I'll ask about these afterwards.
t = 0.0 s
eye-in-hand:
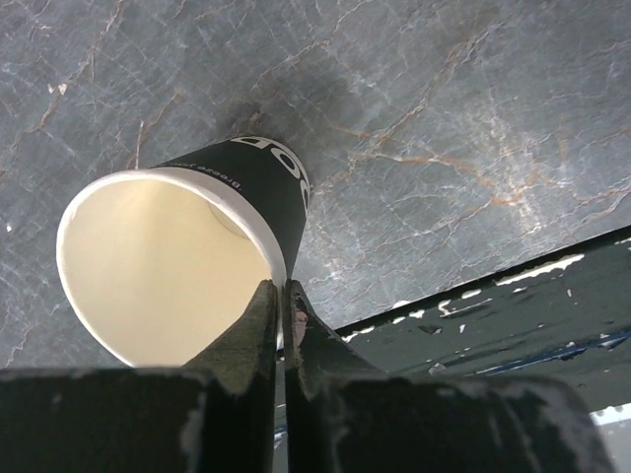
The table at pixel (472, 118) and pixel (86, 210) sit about 7.2 inches from each other.
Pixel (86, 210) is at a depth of 5.5 inches.
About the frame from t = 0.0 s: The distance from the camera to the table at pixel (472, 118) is 8.6 inches.
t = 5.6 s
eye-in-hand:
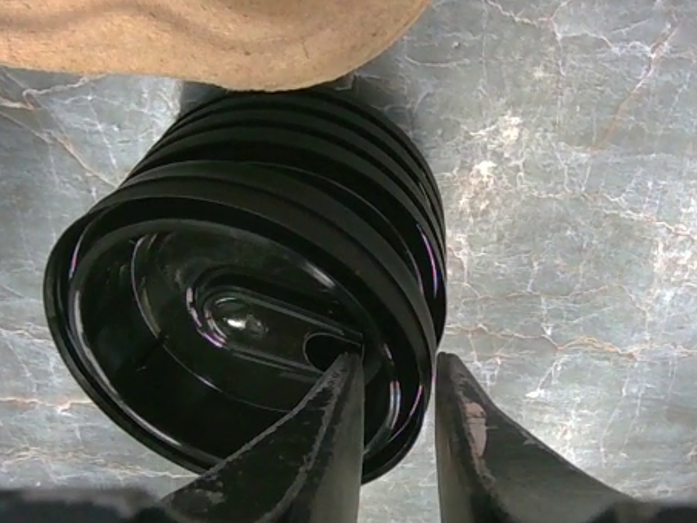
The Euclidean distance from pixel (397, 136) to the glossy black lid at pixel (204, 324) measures 3.0 inches.
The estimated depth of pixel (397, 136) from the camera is 7.7 inches.
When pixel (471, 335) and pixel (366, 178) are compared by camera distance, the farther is pixel (471, 335).
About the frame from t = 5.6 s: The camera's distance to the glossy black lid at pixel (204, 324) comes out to 6.7 inches.
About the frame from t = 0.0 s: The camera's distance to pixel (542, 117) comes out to 8.5 inches.
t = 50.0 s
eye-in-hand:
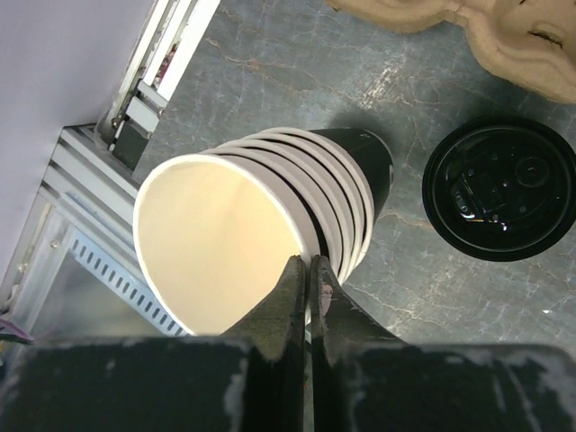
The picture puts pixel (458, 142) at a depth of 9.3 inches.
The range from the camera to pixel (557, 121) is 10.5 inches.
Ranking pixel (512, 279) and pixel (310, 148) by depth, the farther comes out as pixel (512, 279).
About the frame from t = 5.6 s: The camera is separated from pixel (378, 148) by 7.2 inches.
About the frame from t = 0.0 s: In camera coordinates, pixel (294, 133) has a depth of 9.1 inches.
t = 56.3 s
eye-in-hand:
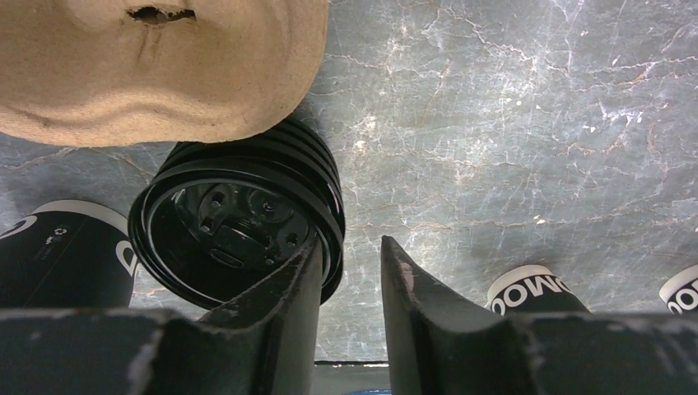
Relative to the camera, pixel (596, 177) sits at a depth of 10.0 inches.
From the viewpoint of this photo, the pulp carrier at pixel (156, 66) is 4.2 inches away.
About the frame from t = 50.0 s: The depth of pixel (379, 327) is 3.2 inches.
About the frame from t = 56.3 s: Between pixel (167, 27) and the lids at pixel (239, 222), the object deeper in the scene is the lids at pixel (239, 222).
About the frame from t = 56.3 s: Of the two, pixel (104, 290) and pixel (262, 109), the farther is pixel (104, 290).
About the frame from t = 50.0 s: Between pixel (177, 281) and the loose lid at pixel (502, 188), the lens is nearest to pixel (177, 281).
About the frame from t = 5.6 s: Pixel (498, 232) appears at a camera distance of 8.7 inches.
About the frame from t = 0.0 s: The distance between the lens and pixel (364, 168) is 9.2 inches.
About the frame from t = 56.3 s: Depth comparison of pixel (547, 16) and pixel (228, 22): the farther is pixel (547, 16).
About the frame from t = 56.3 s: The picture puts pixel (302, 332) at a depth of 3.4 inches.
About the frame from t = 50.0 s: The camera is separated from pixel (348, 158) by 7.5 inches.
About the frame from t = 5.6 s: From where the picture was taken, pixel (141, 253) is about 6.2 inches away.
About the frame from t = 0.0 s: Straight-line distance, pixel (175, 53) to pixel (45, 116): 3.6 inches.
